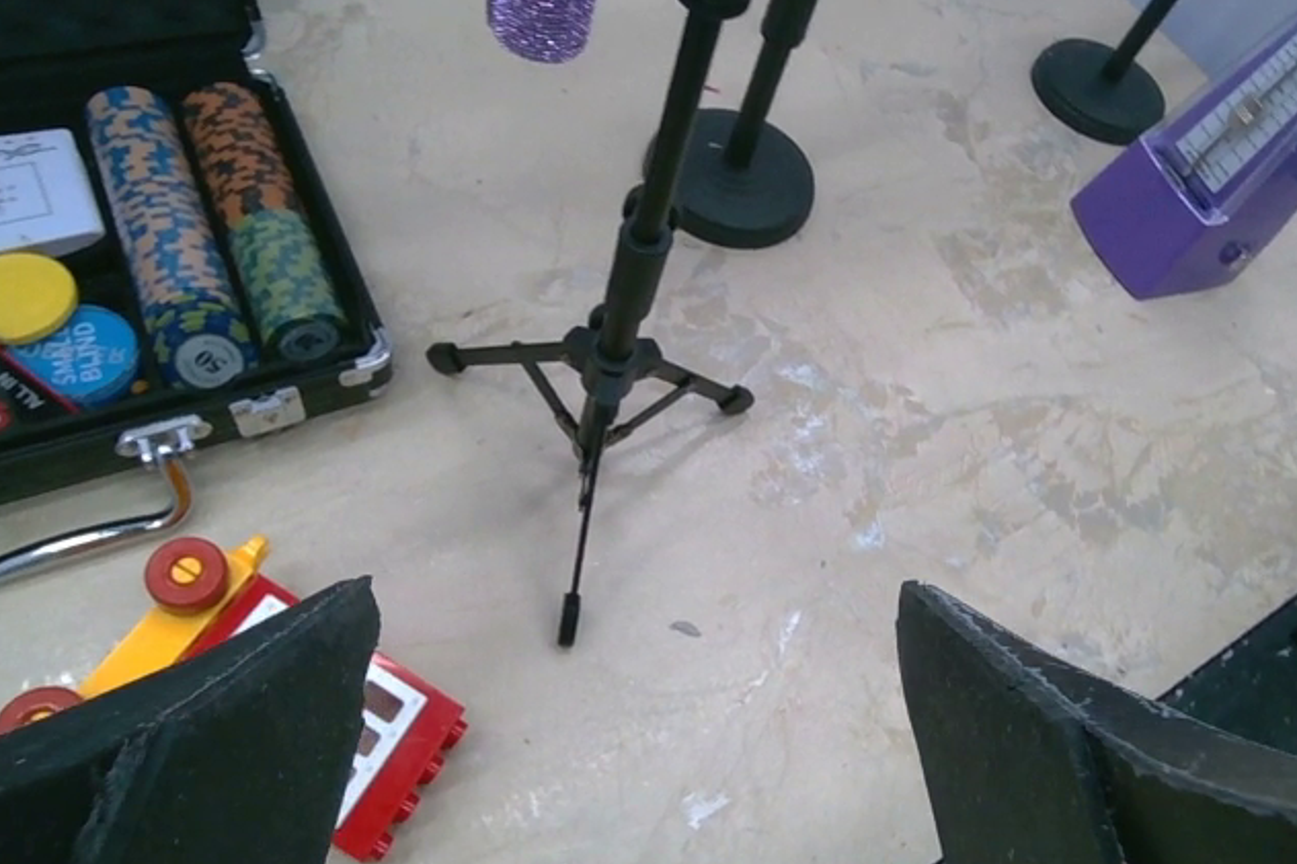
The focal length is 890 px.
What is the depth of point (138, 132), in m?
0.423
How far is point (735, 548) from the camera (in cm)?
43.7
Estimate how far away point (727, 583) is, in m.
0.427
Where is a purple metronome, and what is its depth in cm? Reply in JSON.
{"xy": [1199, 191], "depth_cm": 55.4}
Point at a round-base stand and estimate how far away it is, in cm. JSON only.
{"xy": [745, 206], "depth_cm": 53.5}
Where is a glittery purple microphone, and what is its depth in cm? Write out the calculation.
Pixel: (540, 33)
Opposite edges: (489, 7), (594, 7)
Size in pixels = 594 − 489 = 105 px
Real size ≈ 3.6 cm
Distance = focal length × real size ÷ size in pixels = 890 × 3.6 ÷ 105 = 30.5 cm
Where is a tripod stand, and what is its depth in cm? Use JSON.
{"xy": [602, 349], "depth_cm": 35.3}
